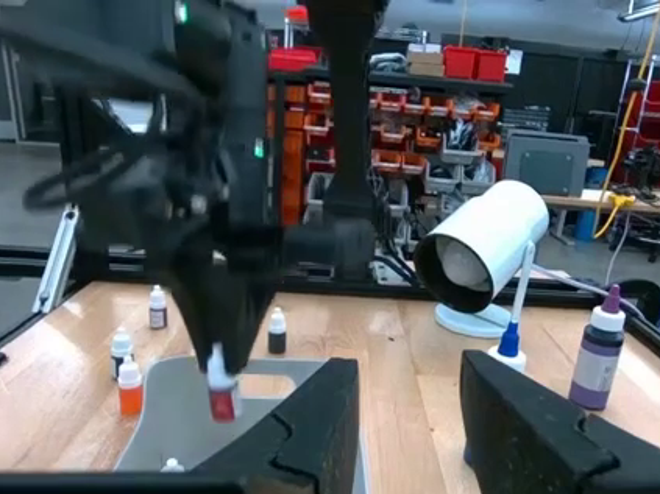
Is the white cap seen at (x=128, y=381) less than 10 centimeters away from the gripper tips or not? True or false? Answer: false
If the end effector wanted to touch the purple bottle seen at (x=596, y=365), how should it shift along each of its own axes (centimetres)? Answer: 19 centimeters to the right / 17 centimeters down / 29 centimeters forward
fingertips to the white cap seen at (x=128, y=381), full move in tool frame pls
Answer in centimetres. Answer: 19 centimeters to the left / 15 centimeters down / 24 centimeters forward
